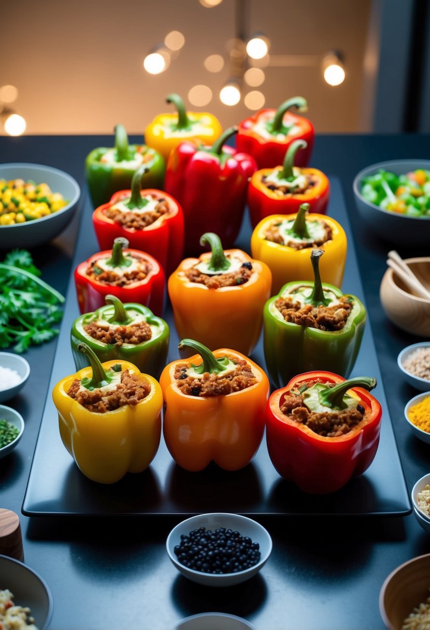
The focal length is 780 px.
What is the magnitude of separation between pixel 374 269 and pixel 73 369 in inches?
53.8

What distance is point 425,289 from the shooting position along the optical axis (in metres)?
2.95

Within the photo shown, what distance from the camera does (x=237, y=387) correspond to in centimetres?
214

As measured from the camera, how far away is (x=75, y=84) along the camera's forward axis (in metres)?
5.64

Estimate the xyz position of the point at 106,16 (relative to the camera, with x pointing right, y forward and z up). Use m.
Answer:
(-0.76, 5.45, 2.10)

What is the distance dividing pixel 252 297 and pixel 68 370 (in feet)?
2.23

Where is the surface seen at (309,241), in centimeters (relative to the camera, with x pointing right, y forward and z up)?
(34, 281, 27)

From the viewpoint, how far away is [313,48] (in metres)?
5.88

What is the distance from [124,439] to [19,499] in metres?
0.39

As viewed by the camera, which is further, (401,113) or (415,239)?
(401,113)

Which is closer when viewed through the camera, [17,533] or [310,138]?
[17,533]

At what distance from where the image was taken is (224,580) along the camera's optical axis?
1839 mm

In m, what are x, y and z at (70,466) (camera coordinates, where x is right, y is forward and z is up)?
(-0.42, 2.26, -0.44)

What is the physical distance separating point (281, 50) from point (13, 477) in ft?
14.7

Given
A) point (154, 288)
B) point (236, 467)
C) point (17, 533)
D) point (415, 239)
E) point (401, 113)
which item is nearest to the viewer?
point (17, 533)

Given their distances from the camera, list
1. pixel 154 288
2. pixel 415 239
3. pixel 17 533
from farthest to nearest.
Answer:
pixel 415 239 → pixel 154 288 → pixel 17 533

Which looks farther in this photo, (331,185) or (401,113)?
(401,113)

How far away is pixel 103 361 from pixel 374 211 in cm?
148

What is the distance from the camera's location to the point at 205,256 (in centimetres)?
275

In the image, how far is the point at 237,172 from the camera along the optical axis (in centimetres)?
318

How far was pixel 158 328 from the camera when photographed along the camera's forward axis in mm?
2445

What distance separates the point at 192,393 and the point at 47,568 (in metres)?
0.58

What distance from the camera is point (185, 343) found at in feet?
6.91
